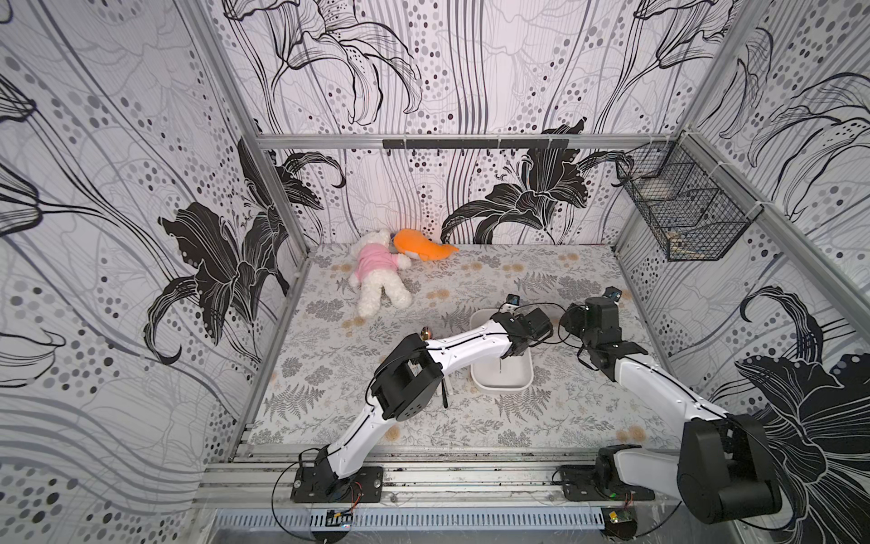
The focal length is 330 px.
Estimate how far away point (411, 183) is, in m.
1.076
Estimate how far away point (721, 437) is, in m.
0.453
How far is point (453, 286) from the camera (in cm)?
113.6
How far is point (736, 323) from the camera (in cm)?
77.8
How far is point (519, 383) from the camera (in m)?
0.920
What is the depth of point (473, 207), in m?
1.147
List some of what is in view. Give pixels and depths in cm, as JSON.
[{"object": "orange plush toy", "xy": [411, 241], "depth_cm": 116.9}, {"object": "white plush bear pink shirt", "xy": [376, 269], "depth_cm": 104.7}]
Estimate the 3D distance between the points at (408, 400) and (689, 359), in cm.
84.1
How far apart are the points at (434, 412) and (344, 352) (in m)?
0.319
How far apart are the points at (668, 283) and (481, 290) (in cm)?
57.2
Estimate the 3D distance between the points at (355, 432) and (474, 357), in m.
0.257
